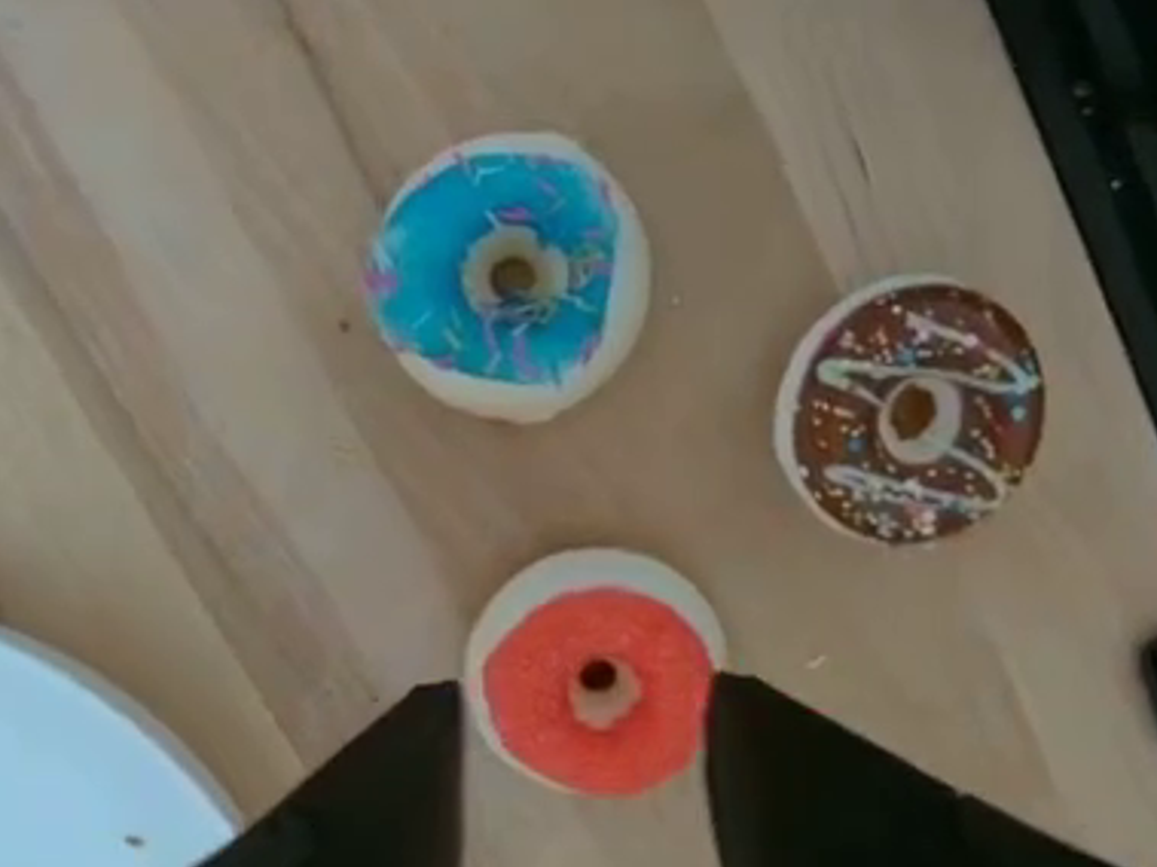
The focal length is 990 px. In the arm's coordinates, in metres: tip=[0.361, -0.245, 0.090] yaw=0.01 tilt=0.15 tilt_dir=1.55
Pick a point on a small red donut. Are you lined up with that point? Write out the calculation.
Small red donut: pixel (596, 694)
Spot straight below the gripper: (534, 536)
Gap right in the picture ~ 0.011 m
Gap up in the picture ~ -0.026 m
Picture right, in the arm's axes = (cos(yaw), sin(yaw)) = (cos(0.01), sin(0.01)) = (1.000, 0.010)
Picture up, in the arm's axes = (-sin(yaw), cos(yaw)) = (-0.010, 1.000)
Move = gap right * picture right + gap up * picture up = 0.011 * (1.000, 0.010) + (-0.026) * (-0.010, 1.000) = (0.011, -0.026) m
Goal = tip + move = (0.361, -0.245) + (0.011, -0.026) = (0.372, -0.271) m
Distance to move = sqrt(0.011**2 + (-0.026)**2) = 0.028 m
Lined up (within 0.02 m)? 0.028 >= 0.02, so no
